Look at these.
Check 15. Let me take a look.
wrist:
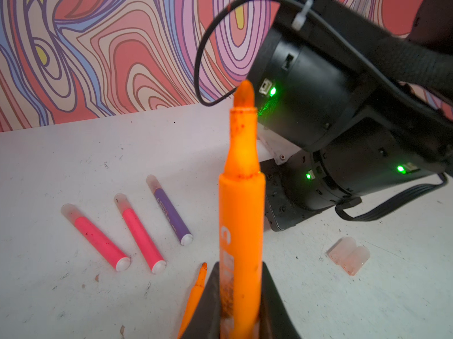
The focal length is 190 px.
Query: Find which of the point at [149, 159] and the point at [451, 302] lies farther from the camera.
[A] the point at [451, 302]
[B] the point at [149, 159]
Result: [B]
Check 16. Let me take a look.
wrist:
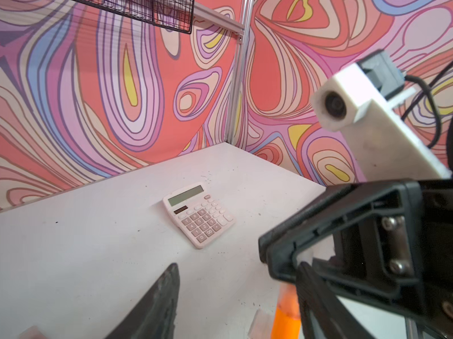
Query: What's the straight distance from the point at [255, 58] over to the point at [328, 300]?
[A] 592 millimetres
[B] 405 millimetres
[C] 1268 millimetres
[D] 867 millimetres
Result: [D]
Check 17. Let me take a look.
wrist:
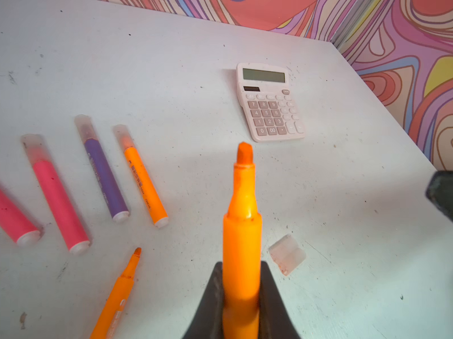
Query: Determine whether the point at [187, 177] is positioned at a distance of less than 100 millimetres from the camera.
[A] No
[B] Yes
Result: [A]
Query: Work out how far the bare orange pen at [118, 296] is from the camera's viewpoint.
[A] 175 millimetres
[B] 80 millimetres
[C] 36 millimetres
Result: [A]
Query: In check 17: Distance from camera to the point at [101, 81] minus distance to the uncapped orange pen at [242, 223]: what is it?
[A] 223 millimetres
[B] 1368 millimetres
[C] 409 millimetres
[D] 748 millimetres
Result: [A]
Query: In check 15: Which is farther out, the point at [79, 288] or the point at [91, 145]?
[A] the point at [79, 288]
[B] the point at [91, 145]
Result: [B]
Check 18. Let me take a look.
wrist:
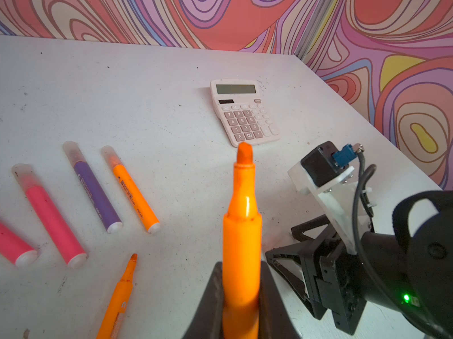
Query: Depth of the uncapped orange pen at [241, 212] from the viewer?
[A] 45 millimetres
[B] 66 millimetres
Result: [B]
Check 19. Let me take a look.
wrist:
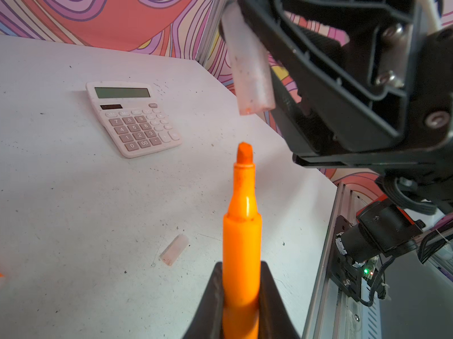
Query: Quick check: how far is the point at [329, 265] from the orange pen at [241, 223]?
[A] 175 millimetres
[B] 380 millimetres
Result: [B]
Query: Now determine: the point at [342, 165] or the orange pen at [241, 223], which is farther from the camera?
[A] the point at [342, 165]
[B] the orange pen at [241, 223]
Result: [A]
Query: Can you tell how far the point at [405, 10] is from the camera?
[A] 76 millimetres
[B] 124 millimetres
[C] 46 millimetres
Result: [A]
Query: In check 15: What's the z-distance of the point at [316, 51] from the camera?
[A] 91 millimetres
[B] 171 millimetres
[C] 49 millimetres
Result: [A]
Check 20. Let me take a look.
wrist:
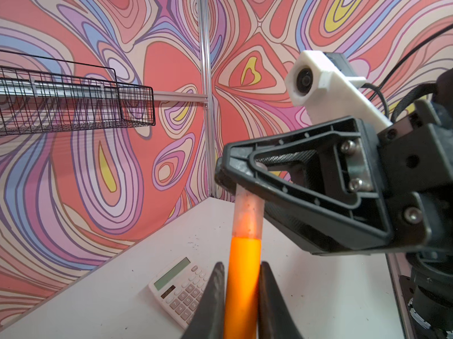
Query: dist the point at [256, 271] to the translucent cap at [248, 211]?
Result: 24 millimetres
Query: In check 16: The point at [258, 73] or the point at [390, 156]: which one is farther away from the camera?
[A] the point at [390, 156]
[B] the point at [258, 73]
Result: [B]
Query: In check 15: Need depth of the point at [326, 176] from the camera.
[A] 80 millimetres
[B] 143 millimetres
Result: [B]
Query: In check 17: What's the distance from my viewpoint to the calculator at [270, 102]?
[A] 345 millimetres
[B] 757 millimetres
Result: [A]
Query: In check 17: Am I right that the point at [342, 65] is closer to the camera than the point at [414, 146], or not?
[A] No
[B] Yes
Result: [A]
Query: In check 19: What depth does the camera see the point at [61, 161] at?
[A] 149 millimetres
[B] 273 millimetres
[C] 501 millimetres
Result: [B]
